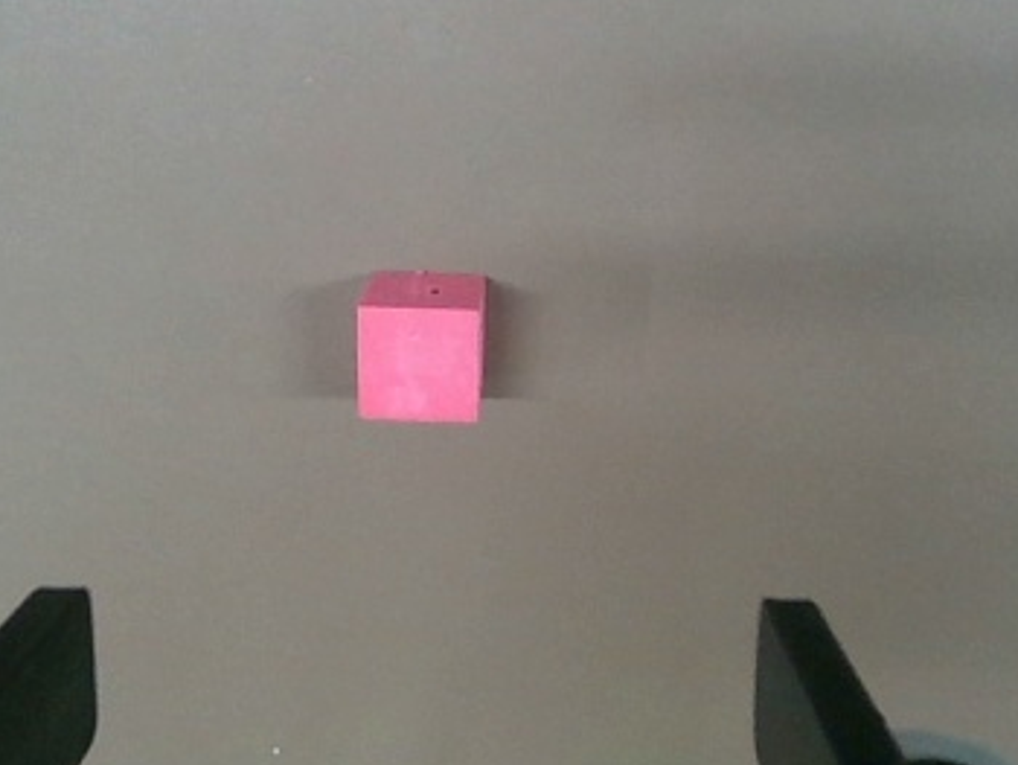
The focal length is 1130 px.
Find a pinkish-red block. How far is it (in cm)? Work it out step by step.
Position in the image: (420, 318)
Opposite edges: (423, 271), (423, 420)
Apparent size = 420 - 271 = 149 px
True size ≈ 7.8 cm
Distance = focal length * true size / apparent size = 1130 * 7.8 / 149 = 59.2 cm
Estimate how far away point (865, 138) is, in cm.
58.0
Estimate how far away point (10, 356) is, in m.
0.62
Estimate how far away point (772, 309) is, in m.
0.60
